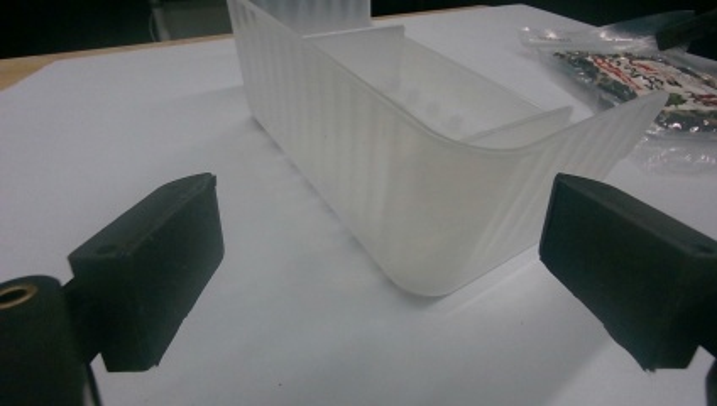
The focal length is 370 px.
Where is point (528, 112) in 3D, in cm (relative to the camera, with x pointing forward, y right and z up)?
(22.8, 10.7, 5.6)

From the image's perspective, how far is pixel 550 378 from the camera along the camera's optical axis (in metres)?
0.15

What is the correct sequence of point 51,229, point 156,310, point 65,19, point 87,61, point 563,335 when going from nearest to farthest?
1. point 156,310
2. point 563,335
3. point 51,229
4. point 87,61
5. point 65,19

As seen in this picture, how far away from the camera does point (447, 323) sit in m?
0.16

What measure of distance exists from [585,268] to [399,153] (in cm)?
6.6

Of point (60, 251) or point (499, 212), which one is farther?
point (60, 251)

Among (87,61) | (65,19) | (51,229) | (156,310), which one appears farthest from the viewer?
(65,19)

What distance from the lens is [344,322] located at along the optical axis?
161 millimetres

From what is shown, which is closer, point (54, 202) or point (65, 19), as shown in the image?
point (54, 202)

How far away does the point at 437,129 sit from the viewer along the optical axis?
29.6 cm

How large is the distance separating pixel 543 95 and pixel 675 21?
0.28 m

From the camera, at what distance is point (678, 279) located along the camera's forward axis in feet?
0.20

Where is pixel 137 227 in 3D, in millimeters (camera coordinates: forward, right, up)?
(68, -41, -5)

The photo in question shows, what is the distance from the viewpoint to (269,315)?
160 mm

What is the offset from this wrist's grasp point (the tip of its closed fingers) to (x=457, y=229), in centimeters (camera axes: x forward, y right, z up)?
(1.9, 2.6, -0.3)

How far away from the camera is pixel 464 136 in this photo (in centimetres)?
27.4

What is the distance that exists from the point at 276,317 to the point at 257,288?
1.8 centimetres

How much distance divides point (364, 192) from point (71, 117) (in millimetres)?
249

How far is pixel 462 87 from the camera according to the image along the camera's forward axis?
26.4 centimetres

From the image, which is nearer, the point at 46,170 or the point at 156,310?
the point at 156,310

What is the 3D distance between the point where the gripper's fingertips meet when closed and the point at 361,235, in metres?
0.07

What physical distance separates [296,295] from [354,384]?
48 mm

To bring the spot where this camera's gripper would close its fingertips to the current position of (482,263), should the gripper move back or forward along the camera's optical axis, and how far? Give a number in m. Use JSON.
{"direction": "forward", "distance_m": 0.054}

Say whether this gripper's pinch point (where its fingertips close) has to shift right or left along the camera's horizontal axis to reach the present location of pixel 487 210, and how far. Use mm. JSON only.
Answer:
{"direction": "right", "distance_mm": 34}

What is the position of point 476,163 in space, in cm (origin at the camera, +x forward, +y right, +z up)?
(10.8, 3.5, 1.2)

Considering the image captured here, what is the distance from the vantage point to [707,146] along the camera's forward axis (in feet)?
0.99

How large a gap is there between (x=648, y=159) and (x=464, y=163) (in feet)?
0.86
